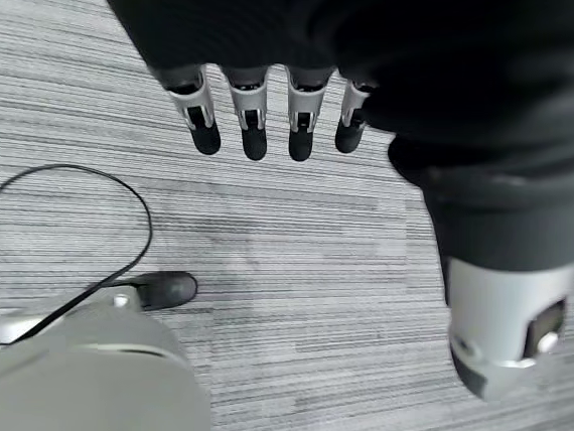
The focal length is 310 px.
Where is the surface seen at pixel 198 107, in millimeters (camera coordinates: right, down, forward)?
(-37, -46, 137)

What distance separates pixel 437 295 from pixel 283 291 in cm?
42.0

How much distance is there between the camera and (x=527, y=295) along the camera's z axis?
69 millimetres

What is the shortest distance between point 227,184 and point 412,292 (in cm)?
52.0

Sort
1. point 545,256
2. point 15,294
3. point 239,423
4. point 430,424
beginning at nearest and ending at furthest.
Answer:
point 545,256 < point 15,294 < point 239,423 < point 430,424

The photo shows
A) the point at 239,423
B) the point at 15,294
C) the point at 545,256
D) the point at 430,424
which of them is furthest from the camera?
the point at 430,424

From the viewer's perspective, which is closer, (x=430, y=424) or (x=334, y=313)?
(x=334, y=313)

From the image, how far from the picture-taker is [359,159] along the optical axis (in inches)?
29.60

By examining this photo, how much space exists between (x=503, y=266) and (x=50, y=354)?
0.243 m

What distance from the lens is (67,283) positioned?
21.75 inches

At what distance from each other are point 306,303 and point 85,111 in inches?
22.01

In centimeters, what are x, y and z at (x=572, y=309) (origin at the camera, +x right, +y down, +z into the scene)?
(92.2, 30.4, 97.7)

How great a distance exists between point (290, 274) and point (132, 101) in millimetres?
454

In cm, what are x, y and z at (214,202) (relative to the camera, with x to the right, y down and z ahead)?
(-14.2, -2.5, 63.7)

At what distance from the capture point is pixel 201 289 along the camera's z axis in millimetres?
618

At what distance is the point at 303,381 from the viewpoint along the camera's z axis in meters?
0.669

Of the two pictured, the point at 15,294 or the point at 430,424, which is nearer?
the point at 15,294

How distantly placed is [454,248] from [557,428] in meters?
1.331

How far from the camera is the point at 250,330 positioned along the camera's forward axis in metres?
0.642

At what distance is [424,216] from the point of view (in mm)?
804

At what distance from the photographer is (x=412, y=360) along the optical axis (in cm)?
76.0

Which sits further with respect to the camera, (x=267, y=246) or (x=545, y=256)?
(x=267, y=246)

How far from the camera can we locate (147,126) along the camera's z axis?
610mm
